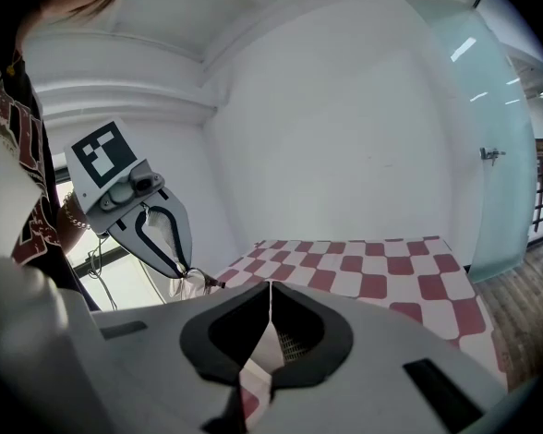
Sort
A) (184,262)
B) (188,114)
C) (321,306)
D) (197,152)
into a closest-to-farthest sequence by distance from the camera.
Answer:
(321,306) → (184,262) → (188,114) → (197,152)

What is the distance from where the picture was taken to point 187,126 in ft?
4.18

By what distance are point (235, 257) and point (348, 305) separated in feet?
6.03

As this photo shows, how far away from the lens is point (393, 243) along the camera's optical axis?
393 millimetres

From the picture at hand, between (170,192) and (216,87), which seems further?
(216,87)

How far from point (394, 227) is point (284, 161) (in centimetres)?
99.4

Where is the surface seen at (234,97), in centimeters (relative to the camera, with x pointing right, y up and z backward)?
(-37.2, 118.9, -109.8)

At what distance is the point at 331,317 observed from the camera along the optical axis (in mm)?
54

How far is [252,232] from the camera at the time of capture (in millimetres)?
1556

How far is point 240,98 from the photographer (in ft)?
3.52

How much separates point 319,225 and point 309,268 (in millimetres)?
757

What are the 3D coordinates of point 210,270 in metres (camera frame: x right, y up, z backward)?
(-0.680, -0.593, -1.426)

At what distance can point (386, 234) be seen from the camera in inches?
34.18

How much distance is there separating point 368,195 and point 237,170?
120.1 cm

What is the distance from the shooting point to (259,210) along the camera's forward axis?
4.619 ft

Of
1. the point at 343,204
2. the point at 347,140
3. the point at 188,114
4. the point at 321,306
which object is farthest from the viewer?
the point at 188,114

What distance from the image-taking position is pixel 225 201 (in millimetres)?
1615

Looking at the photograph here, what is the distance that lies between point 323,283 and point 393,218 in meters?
0.88

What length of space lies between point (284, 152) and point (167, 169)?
111.4 centimetres

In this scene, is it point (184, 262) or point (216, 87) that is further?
point (216, 87)

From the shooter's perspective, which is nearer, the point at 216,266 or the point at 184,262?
the point at 184,262

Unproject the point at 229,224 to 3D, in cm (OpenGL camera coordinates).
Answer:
(-53.3, -10.1, -172.3)

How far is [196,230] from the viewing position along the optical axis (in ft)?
4.40
